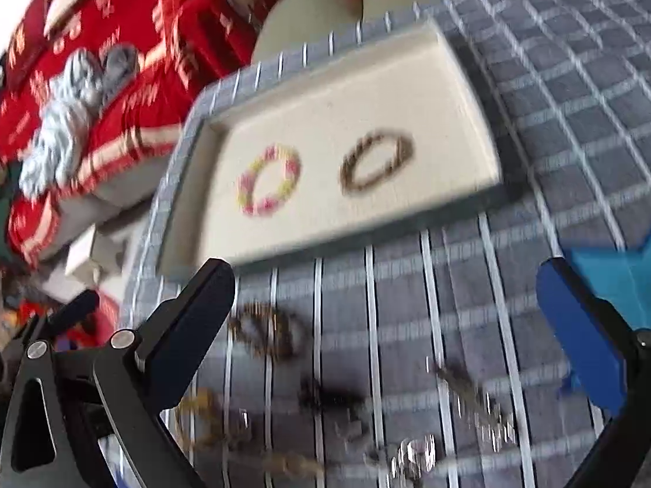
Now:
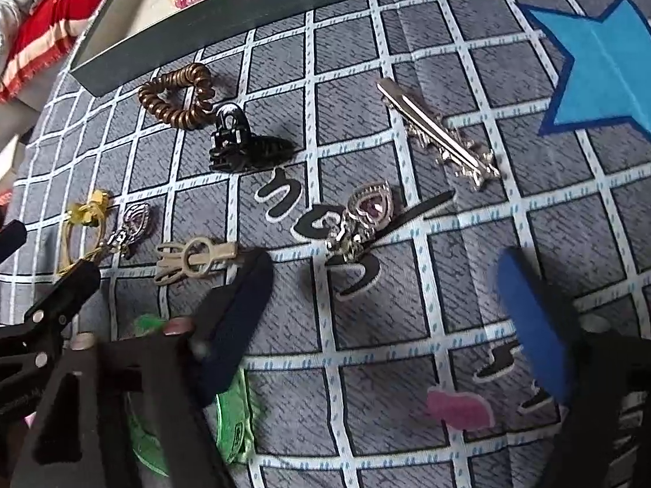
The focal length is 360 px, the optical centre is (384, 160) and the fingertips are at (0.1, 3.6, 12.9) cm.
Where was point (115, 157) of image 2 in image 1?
[213, 366]
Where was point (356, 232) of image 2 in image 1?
[408, 467]
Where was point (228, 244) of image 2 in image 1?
[318, 462]
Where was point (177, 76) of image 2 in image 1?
[259, 311]
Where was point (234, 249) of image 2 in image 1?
[321, 467]
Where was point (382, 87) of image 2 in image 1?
[432, 365]
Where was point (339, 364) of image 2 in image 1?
out of view
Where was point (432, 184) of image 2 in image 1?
[465, 440]
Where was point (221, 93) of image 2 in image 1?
[299, 332]
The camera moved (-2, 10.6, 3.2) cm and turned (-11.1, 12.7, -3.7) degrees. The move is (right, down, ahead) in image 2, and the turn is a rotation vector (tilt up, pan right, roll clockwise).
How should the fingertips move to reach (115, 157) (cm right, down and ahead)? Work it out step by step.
Match in image 1: (213, 366)
Lens distortion: too large to triangulate
Depth ≈ 18.0 cm
Right of the camera ≈ -16.9 cm
Down from the camera ≈ -0.2 cm
Offset = (right, down, depth) − fingertips = (-16.9, -0.2, 18.0) − (0.1, 3.6, 12.9) = (-17.0, -3.8, 5.1) cm
Between the fingers? no
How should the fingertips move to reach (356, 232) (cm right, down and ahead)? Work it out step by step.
Match in image 1: (408, 467)
Lens distortion: too large to triangulate
Depth ≈ 13.5 cm
Right of the camera = (x − centre x) × depth / focal length = (356 − 384) × 13.5 / 360 = -1.1 cm
Down from the camera = (y − centre y) × depth / focal length = (232 − 160) × 13.5 / 360 = 2.7 cm
Offset = (right, down, depth) − fingertips = (-1.1, 2.7, 13.5) − (0.1, 3.6, 12.9) = (-1.2, -0.9, 0.6) cm
Between the fingers? maybe
